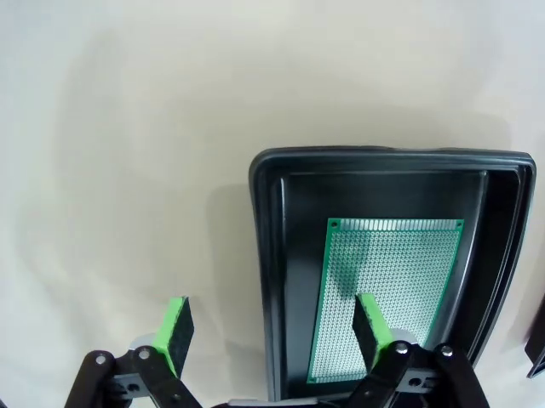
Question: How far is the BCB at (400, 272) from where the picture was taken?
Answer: About 15.9 cm.

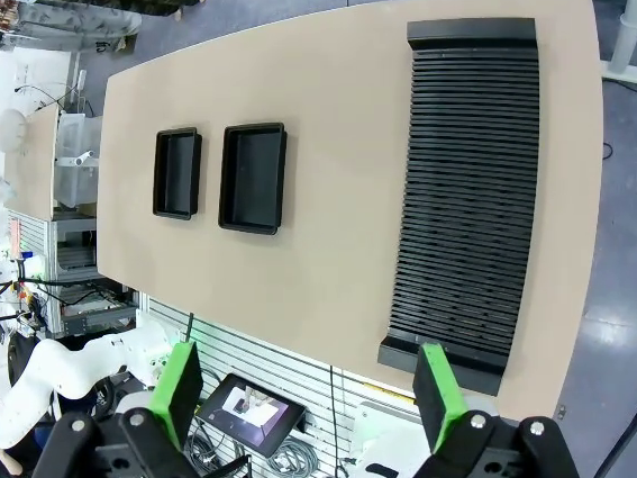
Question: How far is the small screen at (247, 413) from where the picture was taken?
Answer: About 87.3 cm.

